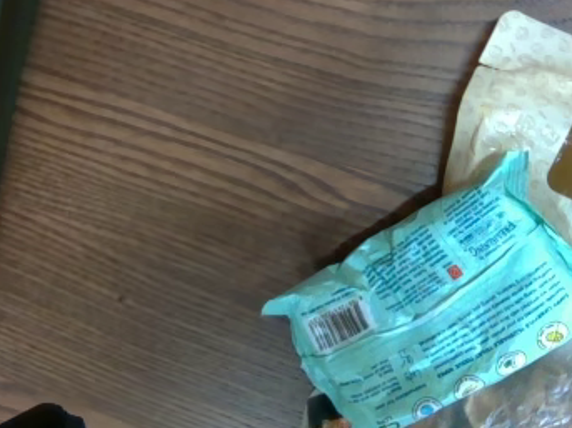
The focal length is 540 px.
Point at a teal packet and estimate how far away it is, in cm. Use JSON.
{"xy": [462, 293], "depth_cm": 21.4}
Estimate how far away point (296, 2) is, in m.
0.247
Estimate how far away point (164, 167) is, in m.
0.265
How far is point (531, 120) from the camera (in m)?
0.214
